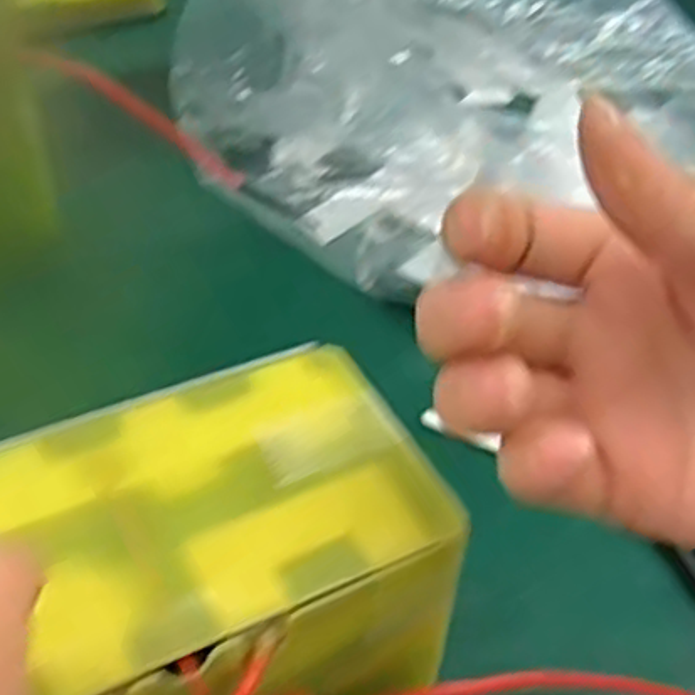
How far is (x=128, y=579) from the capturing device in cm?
20.2

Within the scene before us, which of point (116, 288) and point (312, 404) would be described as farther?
point (116, 288)

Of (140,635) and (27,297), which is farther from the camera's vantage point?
(27,297)

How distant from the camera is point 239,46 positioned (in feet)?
1.779

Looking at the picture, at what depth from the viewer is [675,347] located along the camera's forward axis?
0.200 m

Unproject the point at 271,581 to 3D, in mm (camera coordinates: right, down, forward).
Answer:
(-16, 50, 204)

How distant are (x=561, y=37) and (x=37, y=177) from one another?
0.300 m

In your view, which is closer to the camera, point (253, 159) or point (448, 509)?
point (448, 509)

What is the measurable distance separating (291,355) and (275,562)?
0.066m

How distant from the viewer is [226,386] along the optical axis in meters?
0.247

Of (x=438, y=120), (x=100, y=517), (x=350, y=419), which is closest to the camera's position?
(x=100, y=517)

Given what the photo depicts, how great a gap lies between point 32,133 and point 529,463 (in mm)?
358

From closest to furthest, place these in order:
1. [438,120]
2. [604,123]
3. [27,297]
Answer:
[604,123] → [27,297] → [438,120]

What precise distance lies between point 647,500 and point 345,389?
82 millimetres

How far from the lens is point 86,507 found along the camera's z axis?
0.705 ft

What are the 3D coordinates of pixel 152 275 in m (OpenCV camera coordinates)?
(-0.102, -0.038, 0.506)

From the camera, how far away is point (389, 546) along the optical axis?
8.40 inches

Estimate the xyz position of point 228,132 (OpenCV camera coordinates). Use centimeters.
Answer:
(-7.1, -12.8, 57.2)

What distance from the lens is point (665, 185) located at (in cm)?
17.0

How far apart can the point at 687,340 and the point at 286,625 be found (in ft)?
0.344

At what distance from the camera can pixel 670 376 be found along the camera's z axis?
201mm

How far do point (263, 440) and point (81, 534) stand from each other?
0.047 m

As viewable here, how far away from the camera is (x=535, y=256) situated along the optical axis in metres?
0.203
